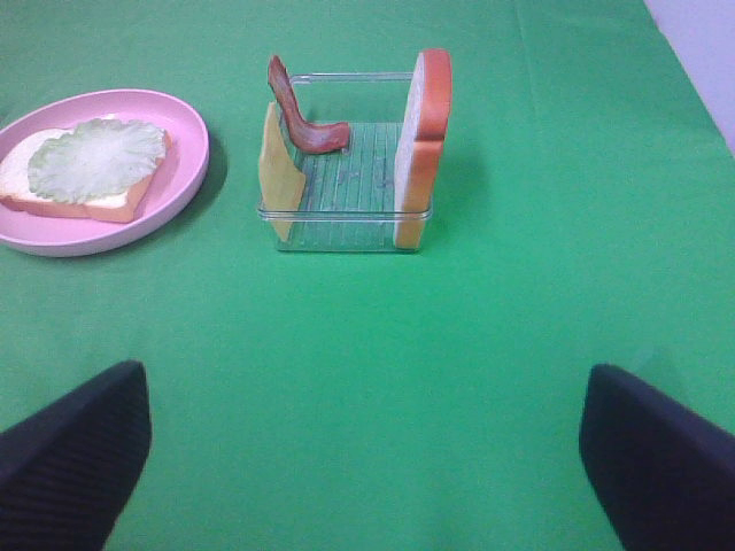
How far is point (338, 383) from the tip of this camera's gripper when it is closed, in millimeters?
274

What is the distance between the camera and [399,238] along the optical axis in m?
0.45

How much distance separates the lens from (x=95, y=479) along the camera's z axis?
97 mm

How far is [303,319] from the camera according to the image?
0.42 metres

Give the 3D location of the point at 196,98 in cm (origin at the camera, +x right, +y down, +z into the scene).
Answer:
(-18.1, -16.6, 61.4)

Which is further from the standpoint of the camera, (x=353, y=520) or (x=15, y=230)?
(x=15, y=230)

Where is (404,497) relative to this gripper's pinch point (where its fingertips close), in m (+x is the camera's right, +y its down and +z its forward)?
(0.022, 0.111, 0.217)

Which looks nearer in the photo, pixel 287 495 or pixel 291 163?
pixel 287 495

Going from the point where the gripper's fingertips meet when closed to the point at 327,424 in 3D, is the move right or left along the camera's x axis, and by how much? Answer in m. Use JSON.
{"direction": "left", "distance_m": 0.026}

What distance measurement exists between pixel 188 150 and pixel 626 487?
498 millimetres

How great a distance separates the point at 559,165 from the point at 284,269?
0.26m

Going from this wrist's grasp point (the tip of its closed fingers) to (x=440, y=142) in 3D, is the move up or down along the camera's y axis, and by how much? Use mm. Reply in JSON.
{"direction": "up", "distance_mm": 106}

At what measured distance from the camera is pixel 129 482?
0.11 metres

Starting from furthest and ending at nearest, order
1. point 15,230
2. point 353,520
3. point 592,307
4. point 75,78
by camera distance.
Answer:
point 75,78
point 15,230
point 592,307
point 353,520

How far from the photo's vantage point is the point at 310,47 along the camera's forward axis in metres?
0.67

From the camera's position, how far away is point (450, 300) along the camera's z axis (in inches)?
16.77

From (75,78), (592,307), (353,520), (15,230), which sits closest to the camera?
(353,520)

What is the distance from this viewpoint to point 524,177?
50.6 cm

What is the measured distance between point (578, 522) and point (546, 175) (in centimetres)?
28.9

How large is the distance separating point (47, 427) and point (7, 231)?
458 millimetres

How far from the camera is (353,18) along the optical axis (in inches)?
27.63

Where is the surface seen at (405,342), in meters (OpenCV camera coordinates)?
(0.027, 0.062, 0.405)

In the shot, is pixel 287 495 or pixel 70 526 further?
pixel 287 495

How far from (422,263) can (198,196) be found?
0.697 ft

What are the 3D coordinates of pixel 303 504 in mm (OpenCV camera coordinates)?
(-37, 146, 339)

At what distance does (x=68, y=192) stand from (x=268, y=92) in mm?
230

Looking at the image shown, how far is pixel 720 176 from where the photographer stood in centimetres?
49.2
